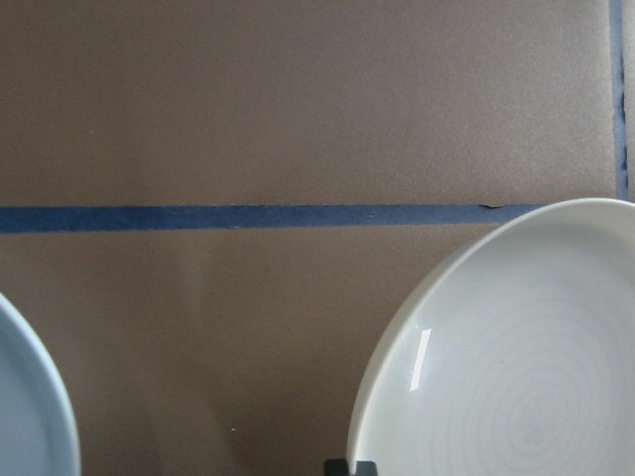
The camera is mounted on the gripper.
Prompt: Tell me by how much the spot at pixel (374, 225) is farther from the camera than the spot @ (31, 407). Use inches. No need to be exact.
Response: Just about 2 inches.

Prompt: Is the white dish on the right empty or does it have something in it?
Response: The white dish is empty.

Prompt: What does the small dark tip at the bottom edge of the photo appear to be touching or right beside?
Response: The white dish's rim

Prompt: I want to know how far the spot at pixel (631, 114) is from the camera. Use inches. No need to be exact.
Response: Estimated at 11 inches.

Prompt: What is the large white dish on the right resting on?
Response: A brown surface with blue lines

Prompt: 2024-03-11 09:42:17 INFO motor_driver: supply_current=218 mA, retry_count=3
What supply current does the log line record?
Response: The log line records a supply current of 218 mA.

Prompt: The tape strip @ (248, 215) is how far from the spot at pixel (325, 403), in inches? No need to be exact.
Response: approx 4 inches

